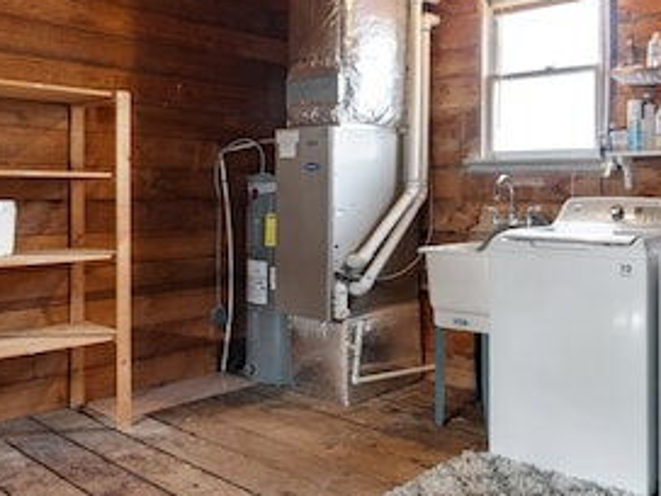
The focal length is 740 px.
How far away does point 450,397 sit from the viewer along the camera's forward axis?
3781 millimetres

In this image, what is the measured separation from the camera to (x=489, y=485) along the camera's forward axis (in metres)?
2.65

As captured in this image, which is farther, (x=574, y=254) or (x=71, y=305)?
(x=71, y=305)

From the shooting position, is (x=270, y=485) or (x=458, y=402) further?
(x=458, y=402)

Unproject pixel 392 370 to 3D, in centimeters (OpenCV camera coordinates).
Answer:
(35, 65, 393)

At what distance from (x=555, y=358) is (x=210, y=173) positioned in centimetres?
230

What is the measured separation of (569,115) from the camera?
359 centimetres

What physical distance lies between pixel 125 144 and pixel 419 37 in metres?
1.65

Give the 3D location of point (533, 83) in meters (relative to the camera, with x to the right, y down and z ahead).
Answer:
(1.06, -0.85, 3.74)

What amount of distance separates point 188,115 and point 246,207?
608mm

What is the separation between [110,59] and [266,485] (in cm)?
226

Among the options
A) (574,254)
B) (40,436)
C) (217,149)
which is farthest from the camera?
(217,149)

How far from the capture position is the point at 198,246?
167 inches

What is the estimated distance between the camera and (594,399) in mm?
2623

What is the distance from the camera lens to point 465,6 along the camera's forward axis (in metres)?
3.95

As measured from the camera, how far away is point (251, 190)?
13.7ft

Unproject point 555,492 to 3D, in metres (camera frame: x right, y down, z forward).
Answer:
(0.80, 0.86, 2.57)

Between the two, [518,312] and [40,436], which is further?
[40,436]

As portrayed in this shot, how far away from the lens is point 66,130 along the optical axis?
3732mm

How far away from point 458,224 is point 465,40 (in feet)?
3.31

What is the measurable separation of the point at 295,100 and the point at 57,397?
6.14ft

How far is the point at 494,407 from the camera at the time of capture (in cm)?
295

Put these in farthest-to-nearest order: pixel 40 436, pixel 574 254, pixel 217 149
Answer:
pixel 217 149
pixel 40 436
pixel 574 254
